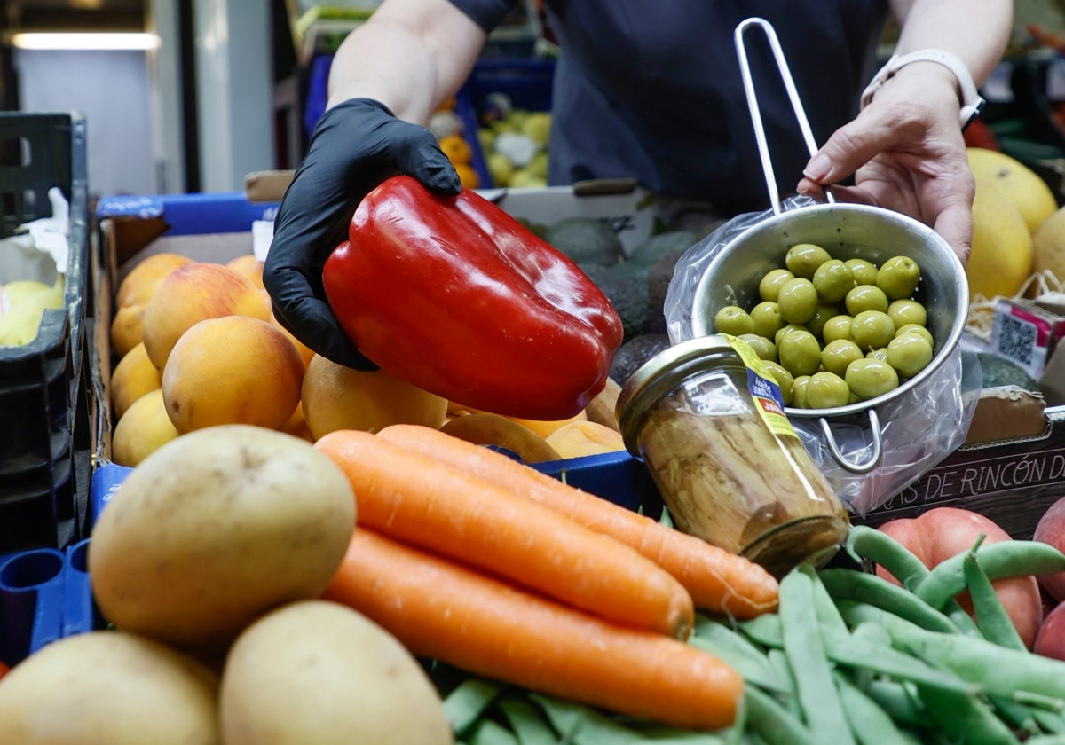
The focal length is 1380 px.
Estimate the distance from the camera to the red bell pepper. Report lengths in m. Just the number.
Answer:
0.630
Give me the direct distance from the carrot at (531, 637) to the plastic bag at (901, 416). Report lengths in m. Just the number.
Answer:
0.256
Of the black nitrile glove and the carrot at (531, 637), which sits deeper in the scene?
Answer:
black nitrile glove
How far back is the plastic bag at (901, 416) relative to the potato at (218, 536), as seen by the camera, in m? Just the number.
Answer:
0.210
